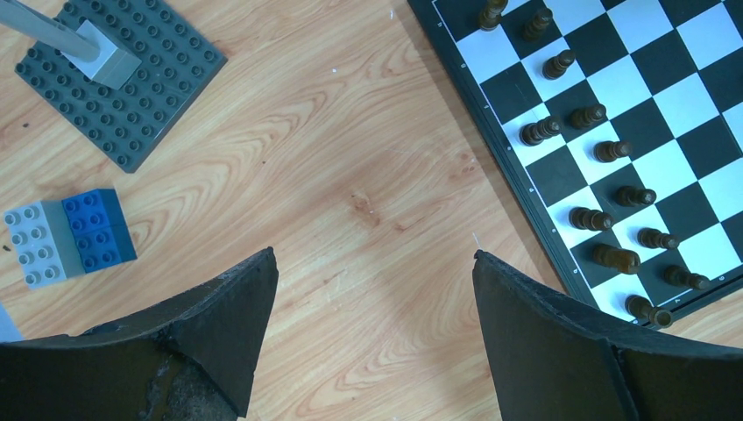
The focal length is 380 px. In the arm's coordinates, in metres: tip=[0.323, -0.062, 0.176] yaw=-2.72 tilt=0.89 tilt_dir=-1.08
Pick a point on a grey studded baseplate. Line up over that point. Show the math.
Grey studded baseplate: at (124, 117)
Where the gripper would land: (392, 233)
Gap right in the image ~ -0.222 m
Gap up in the image ~ 0.094 m
Image right, in the arm's axes = (cos(yaw), sin(yaw)) = (cos(-2.72), sin(-2.72)) = (-0.912, -0.409)
Image up, in the arm's axes = (-sin(yaw), cos(yaw)) = (0.409, -0.912)
Move = gap right * image right + gap up * image up = -0.222 * (-0.912, -0.409) + 0.094 * (0.409, -0.912) = (0.241, 0.005) m
New position = tip + move = (0.323, -0.062) + (0.241, 0.005) = (0.564, -0.057) m
Distance to move = sqrt(0.241**2 + 0.005**2) = 0.241 m
Already lined up (within 0.02 m)? 0.241 >= 0.02, so no
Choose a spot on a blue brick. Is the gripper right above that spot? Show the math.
Blue brick: at (94, 212)
Where the gripper would land: (392, 233)
Gap right in the image ~ -0.242 m
Gap up in the image ~ 0.015 m
Image right, in the arm's axes = (cos(yaw), sin(yaw)) = (cos(-2.72), sin(-2.72)) = (-0.912, -0.409)
Image up, in the arm's axes = (-sin(yaw), cos(yaw)) = (0.409, -0.912)
Move = gap right * image right + gap up * image up = -0.242 * (-0.912, -0.409) + 0.015 * (0.409, -0.912) = (0.227, 0.085) m
New position = tip + move = (0.323, -0.062) + (0.227, 0.085) = (0.550, 0.023) m
Distance to move = sqrt(0.227**2 + 0.085**2) = 0.242 m
Lined up (within 0.02 m)? 0.242 >= 0.02, so no
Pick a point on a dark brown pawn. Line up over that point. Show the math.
Dark brown pawn: at (640, 309)
Where the gripper would land: (392, 233)
Gap right in the image ~ 0.183 m
Gap up in the image ~ -0.051 m
Image right, in the arm's axes = (cos(yaw), sin(yaw)) = (cos(-2.72), sin(-2.72)) = (-0.912, -0.409)
Image up, in the arm's axes = (-sin(yaw), cos(yaw)) = (0.409, -0.912)
Move = gap right * image right + gap up * image up = 0.183 * (-0.912, -0.409) + (-0.051) * (0.409, -0.912) = (-0.188, -0.028) m
New position = tip + move = (0.323, -0.062) + (-0.188, -0.028) = (0.135, -0.090) m
Distance to move = sqrt((-0.188)**2 + (-0.028)**2) = 0.190 m
Already lined up (within 0.02 m)? 0.190 >= 0.02, so no
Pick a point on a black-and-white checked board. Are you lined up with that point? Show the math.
Black-and-white checked board: at (656, 48)
Where the gripper would land: (392, 233)
Gap right in the image ~ 0.194 m
Gap up in the image ~ 0.140 m
Image right, in the arm's axes = (cos(yaw), sin(yaw)) = (cos(-2.72), sin(-2.72)) = (-0.912, -0.409)
Image up, in the arm's axes = (-sin(yaw), cos(yaw)) = (0.409, -0.912)
Move = gap right * image right + gap up * image up = 0.194 * (-0.912, -0.409) + 0.140 * (0.409, -0.912) = (-0.120, -0.207) m
New position = tip + move = (0.323, -0.062) + (-0.120, -0.207) = (0.203, -0.269) m
Distance to move = sqrt((-0.120)**2 + (-0.207)**2) = 0.239 m
Lined up (within 0.02 m)? 0.239 >= 0.02, so no
